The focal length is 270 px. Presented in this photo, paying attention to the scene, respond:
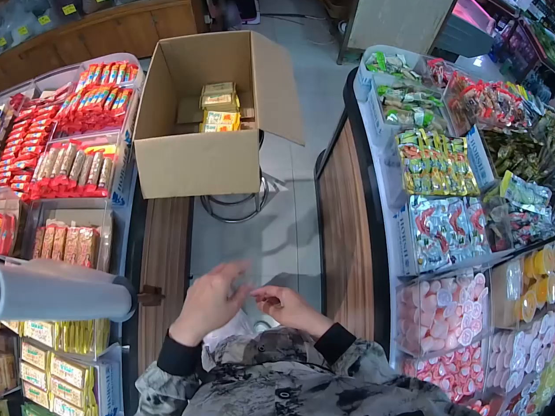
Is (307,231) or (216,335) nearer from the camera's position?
(216,335)

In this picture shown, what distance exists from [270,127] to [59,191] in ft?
1.903

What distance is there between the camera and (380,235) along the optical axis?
29.40 inches

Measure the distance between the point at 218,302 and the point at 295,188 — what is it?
4.089ft

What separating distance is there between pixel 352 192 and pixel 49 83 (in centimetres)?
134.9

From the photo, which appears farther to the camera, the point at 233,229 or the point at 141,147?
the point at 233,229

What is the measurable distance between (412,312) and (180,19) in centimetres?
192.6

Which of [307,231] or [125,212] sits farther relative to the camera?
[307,231]

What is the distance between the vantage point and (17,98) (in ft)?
2.181

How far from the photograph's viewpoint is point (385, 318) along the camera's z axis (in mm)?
668

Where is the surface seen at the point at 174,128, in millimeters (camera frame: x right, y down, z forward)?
(-359, -283, 875)

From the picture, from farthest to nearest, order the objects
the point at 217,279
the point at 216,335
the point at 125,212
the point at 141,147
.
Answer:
the point at 125,212 > the point at 216,335 > the point at 141,147 > the point at 217,279

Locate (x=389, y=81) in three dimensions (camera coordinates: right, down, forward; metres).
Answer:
(0.400, -0.421, 0.796)

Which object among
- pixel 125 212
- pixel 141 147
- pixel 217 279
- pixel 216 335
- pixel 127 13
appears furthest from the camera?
pixel 127 13

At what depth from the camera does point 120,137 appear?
639 mm

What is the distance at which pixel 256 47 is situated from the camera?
665mm

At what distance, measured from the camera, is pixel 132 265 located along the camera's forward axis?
0.652 meters

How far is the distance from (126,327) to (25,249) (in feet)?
1.275

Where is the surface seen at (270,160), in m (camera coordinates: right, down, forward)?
(-0.039, -0.271, 1.545)

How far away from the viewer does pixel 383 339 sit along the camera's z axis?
0.660 metres

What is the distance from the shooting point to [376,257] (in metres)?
0.750

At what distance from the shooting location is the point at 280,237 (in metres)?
1.424

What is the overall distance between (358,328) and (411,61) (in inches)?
39.76
